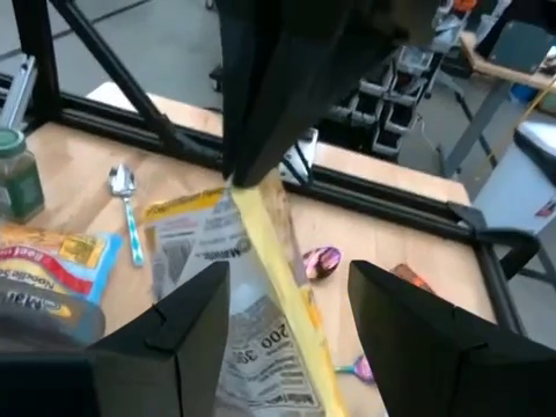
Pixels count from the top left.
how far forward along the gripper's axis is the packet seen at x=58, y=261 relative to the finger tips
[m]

about 0.24 meters

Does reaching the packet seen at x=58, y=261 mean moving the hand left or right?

left

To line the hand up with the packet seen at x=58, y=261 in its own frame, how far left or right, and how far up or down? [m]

left by 0.21 meters; down by 0.13 meters

